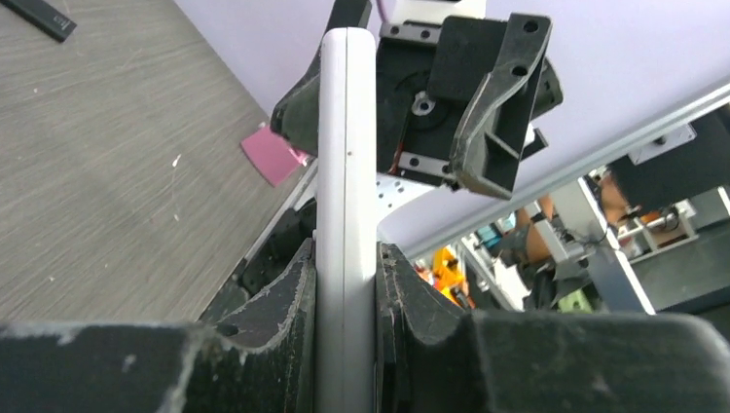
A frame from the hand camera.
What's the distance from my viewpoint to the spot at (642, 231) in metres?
about 4.344 m

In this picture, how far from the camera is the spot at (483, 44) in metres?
about 0.238 m

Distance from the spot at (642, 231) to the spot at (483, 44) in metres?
about 4.986 m

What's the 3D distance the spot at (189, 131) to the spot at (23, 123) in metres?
about 0.212 m

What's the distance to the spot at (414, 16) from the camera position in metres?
about 0.267 m

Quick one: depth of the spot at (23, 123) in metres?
about 0.405 m

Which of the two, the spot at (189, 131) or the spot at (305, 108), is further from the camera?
the spot at (189, 131)

